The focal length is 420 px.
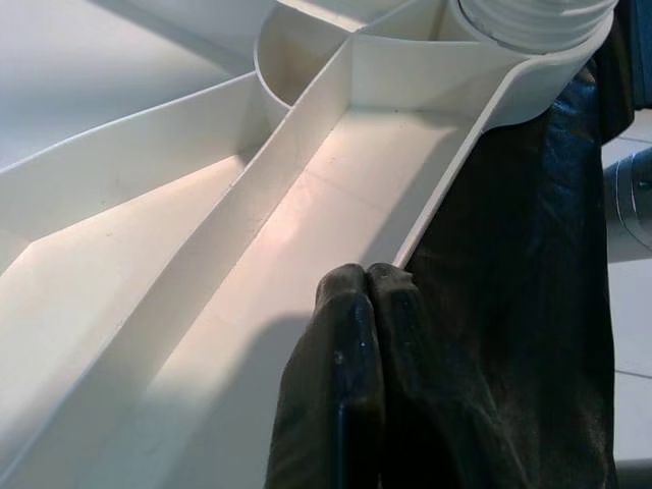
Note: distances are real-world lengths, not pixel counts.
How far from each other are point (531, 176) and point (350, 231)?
0.083m

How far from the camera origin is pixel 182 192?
0.476 feet

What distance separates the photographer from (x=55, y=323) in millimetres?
131

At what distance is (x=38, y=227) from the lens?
153 millimetres

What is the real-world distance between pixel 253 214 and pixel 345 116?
6.8 centimetres

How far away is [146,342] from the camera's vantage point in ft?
0.402

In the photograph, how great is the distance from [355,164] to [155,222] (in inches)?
3.28

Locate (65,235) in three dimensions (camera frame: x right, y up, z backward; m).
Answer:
(-0.101, 0.003, -0.157)

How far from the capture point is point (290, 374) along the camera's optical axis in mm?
70

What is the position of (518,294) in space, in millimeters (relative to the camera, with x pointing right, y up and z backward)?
(68, -18, -149)

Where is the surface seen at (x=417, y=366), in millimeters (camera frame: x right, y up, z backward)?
(13, -18, -61)

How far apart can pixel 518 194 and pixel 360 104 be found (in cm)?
8.3

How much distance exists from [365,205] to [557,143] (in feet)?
0.310

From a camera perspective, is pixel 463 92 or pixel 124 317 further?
pixel 463 92

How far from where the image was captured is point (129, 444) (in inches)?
4.81

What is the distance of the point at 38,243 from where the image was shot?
0.153m

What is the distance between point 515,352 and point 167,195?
0.435 feet

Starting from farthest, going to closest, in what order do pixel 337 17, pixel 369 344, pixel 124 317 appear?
pixel 337 17, pixel 124 317, pixel 369 344

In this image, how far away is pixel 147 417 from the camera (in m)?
0.124

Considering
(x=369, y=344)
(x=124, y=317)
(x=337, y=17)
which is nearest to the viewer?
(x=369, y=344)

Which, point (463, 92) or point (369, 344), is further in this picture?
point (463, 92)

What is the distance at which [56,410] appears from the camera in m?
0.104

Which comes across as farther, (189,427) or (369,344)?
(189,427)
